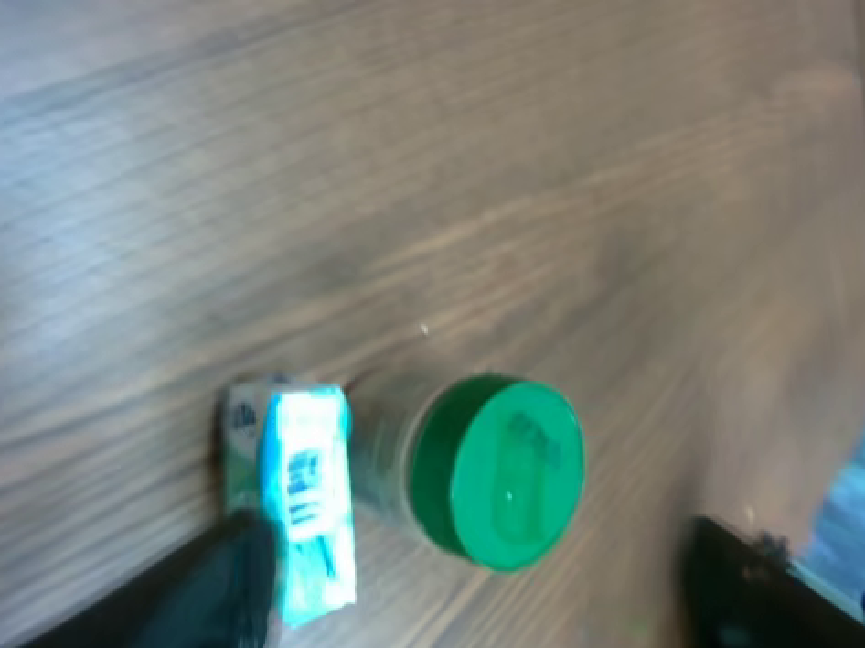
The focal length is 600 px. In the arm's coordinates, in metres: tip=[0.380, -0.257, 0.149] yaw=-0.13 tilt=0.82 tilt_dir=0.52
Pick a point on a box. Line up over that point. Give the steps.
Box: at (306, 489)
Where the gripper would land: (194, 423)
Error right in the picture: about 0.019 m
Error up in the picture: about -0.017 m
Picture right, in the arm's axes = (cos(yaw), sin(yaw)) = (cos(-0.13), sin(-0.13)) = (0.992, -0.130)
Picture up, in the arm's axes = (-sin(yaw), cos(yaw)) = (0.130, 0.992)
Move = error right * picture right + error up * picture up = 0.019 * (0.992, -0.130) + (-0.017) * (0.130, 0.992) = (0.017, -0.019) m
Target = tip + move = (0.380, -0.257) + (0.017, -0.019) = (0.397, -0.276) m
Distance to move = sqrt(0.017^2 + (-0.019)^2) = 0.025 m
Lined up before the move (within 0.02 m)? 0.025 >= 0.02, so no
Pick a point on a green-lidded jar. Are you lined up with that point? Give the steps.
Green-lidded jar: at (496, 471)
Where the gripper would land: (194, 423)
Error right in the picture: about 0.071 m
Error up in the picture: about -0.012 m
Picture right, in the arm's axes = (cos(yaw), sin(yaw)) = (cos(-0.13), sin(-0.13)) = (0.992, -0.130)
Picture up, in the arm's axes = (-sin(yaw), cos(yaw)) = (0.130, 0.992)
Move = error right * picture right + error up * picture up = 0.071 * (0.992, -0.130) + (-0.012) * (0.130, 0.992) = (0.069, -0.021) m
Target = tip + move = (0.380, -0.257) + (0.069, -0.021) = (0.449, -0.278) m
Distance to move = sqrt(0.069^2 + (-0.021)^2) = 0.072 m
Lined up (within 0.02 m)? 0.072 >= 0.02, so no
